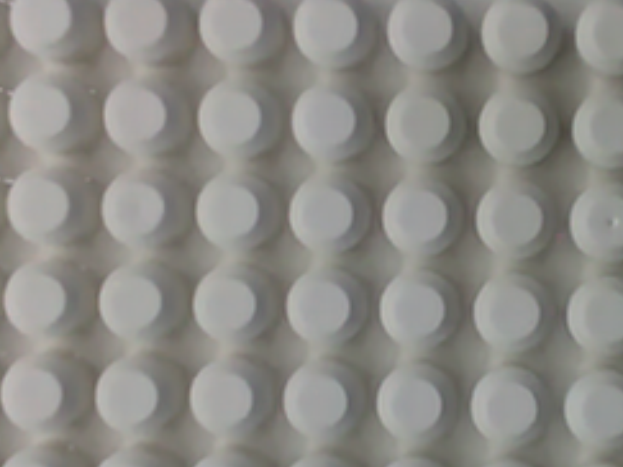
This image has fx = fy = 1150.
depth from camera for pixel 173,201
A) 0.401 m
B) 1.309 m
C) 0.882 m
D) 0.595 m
A)
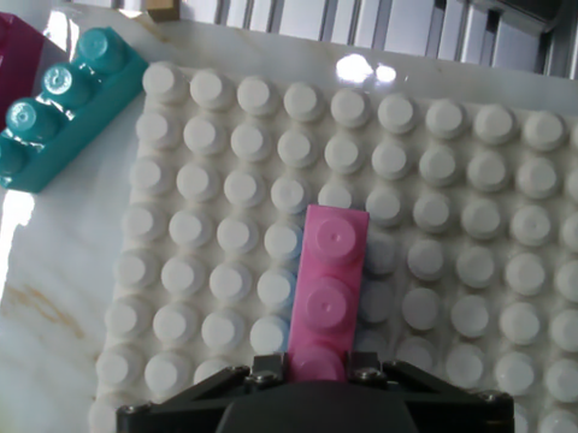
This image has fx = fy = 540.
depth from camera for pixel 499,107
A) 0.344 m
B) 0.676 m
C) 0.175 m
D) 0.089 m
A)
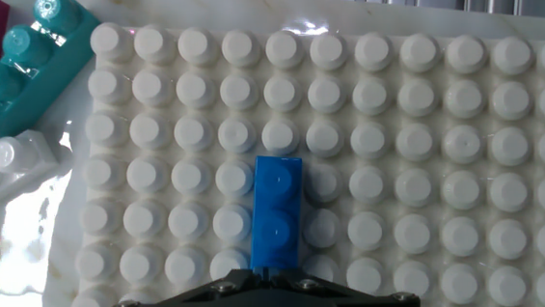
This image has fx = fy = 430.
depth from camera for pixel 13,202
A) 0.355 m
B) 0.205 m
A)
